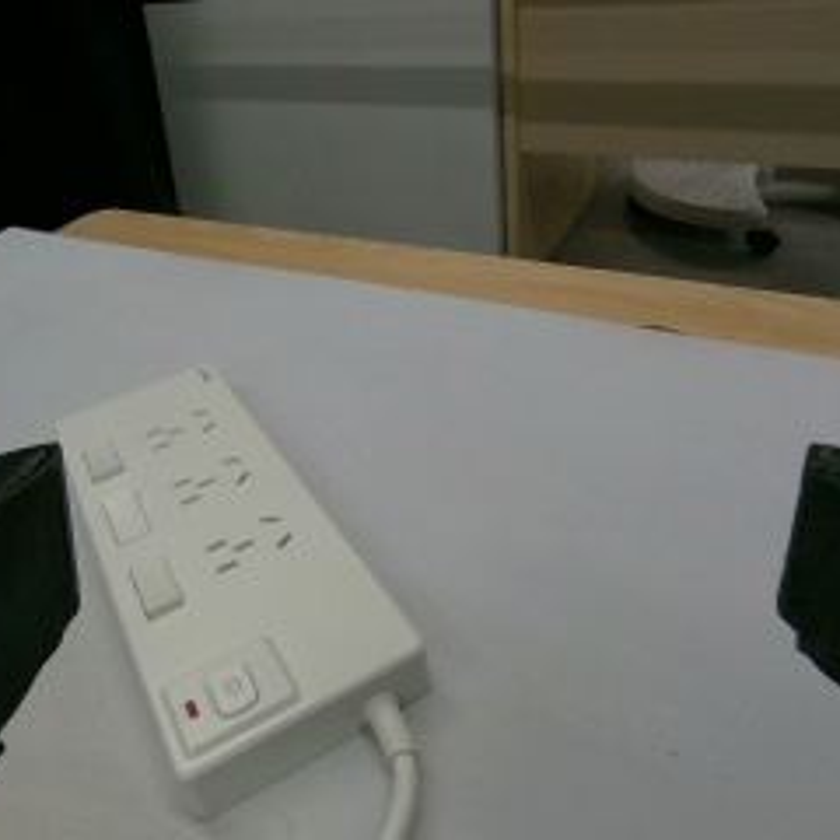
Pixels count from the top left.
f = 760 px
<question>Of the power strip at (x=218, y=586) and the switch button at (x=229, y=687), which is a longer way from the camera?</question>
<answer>The power strip.</answer>
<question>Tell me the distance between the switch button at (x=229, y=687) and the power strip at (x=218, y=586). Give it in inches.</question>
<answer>1.8 inches.</answer>
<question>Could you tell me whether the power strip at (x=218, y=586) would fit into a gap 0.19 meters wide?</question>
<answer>Yes.</answer>
